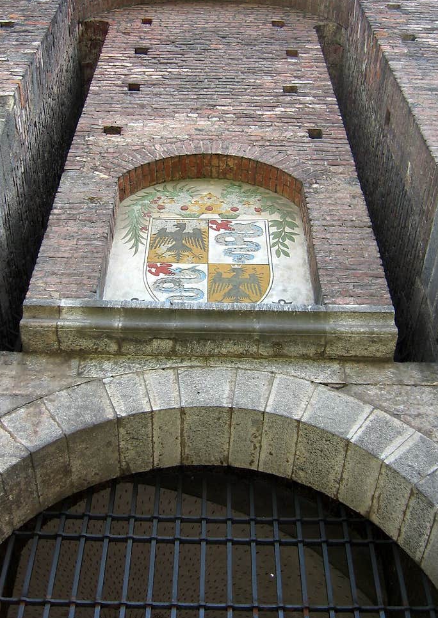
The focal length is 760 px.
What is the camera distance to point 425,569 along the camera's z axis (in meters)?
3.79

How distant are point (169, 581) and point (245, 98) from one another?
395 cm

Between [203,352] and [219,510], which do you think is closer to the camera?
[203,352]

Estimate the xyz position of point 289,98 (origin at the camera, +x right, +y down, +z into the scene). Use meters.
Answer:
(0.57, -1.70, 6.15)

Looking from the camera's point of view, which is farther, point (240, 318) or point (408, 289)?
point (408, 289)

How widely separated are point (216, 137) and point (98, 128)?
0.90 meters

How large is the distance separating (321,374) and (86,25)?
209 inches

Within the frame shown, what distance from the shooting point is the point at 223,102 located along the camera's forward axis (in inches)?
237

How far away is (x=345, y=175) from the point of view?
17.5ft

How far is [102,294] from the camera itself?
463cm

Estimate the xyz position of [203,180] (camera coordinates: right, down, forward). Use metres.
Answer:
(-0.12, -0.95, 5.59)

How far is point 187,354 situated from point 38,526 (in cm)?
121

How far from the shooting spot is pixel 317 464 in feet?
13.3

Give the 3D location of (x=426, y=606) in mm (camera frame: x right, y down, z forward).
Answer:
(1045, 1501, 3865)

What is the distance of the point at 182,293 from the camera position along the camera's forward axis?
4664 mm

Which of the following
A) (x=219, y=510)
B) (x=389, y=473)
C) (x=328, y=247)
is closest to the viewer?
(x=389, y=473)

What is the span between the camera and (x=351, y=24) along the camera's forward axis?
7.60m

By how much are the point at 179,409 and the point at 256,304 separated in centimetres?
74

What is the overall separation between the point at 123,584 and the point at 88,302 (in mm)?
1502

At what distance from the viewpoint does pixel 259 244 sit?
5074mm

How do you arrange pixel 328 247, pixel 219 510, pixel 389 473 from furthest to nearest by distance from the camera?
pixel 219 510
pixel 328 247
pixel 389 473

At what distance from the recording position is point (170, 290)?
4.69m
